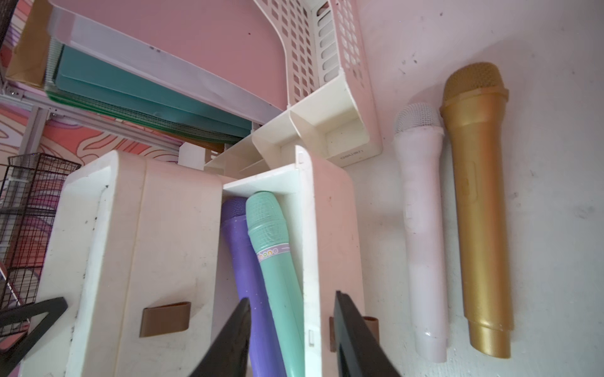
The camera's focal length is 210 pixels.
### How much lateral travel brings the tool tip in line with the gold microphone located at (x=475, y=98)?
The lateral move that lines the hand up with the gold microphone located at (x=475, y=98) is 16.3 centimeters right.

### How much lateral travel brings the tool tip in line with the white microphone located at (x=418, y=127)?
The lateral move that lines the hand up with the white microphone located at (x=418, y=127) is 12.7 centimeters right.

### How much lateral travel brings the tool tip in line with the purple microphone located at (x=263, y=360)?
The lateral move that lines the hand up with the purple microphone located at (x=263, y=360) is 3.1 centimeters left.

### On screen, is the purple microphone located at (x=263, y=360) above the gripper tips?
No.

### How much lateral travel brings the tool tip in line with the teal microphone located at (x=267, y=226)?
The lateral move that lines the hand up with the teal microphone located at (x=267, y=226) is 2.9 centimeters left.

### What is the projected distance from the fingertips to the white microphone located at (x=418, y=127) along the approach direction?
Only counting the approach direction, the white microphone located at (x=418, y=127) is forward of the fingertip plane by 15.8 centimeters.

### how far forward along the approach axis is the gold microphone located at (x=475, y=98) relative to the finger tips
Only counting the approach direction, the gold microphone located at (x=475, y=98) is forward of the fingertip plane by 14.3 centimeters.

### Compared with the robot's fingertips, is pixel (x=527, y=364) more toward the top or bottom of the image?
Pixel (x=527, y=364) is closer to the bottom edge than the robot's fingertips.

